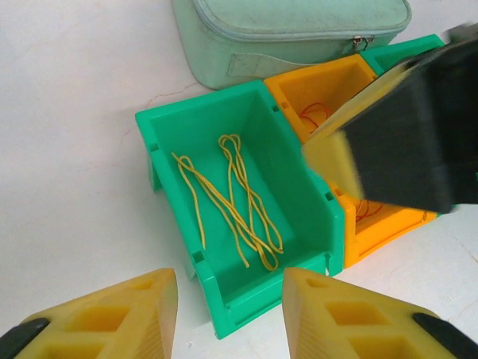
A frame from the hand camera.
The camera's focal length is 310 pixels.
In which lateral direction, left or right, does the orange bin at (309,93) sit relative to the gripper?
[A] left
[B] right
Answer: [B] right
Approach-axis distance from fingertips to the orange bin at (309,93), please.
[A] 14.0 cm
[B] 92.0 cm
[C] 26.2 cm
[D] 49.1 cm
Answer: [C] 26.2 cm
